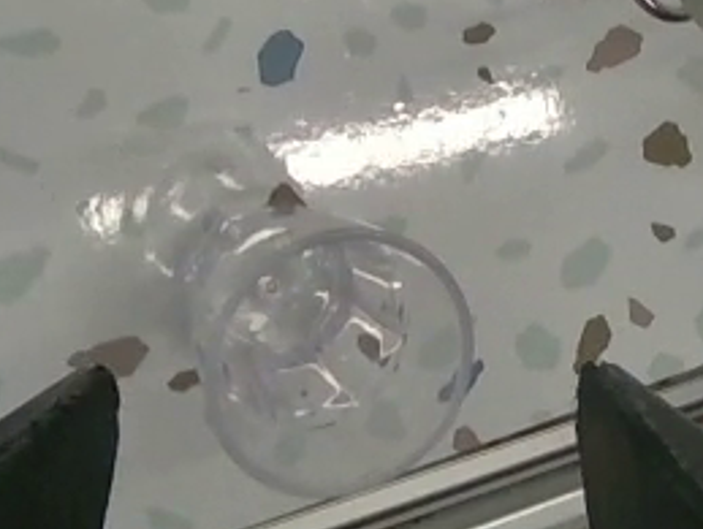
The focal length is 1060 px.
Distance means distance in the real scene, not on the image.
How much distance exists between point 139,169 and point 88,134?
0.65 inches

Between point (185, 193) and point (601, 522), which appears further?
point (185, 193)

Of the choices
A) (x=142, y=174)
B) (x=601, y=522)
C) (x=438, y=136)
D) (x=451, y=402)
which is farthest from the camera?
(x=451, y=402)

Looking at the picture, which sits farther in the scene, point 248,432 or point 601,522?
point 248,432

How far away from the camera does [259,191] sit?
29.8cm

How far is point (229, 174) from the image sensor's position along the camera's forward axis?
294 millimetres

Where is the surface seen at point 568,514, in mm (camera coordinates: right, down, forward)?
(74, 84, 361)

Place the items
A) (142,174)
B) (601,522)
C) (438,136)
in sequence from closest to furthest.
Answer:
1. (601,522)
2. (142,174)
3. (438,136)

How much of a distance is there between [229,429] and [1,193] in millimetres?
94

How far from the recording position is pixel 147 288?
295mm

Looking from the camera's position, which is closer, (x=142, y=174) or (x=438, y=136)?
(x=142, y=174)

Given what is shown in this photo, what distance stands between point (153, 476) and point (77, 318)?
53 mm

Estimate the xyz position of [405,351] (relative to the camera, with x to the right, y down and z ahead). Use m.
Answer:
(0.017, 0.026, 0.326)

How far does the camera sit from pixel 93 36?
0.895 feet

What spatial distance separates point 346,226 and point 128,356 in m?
0.071

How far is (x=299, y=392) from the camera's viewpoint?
0.318 metres

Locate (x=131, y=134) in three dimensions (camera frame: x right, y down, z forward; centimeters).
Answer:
(-5.8, -3.5, 28.2)

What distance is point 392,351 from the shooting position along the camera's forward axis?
325mm

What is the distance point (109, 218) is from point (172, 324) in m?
0.035

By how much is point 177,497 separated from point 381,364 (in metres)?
0.071

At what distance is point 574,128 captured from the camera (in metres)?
0.325

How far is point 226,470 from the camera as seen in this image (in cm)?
31.7

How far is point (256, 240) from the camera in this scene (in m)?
0.301
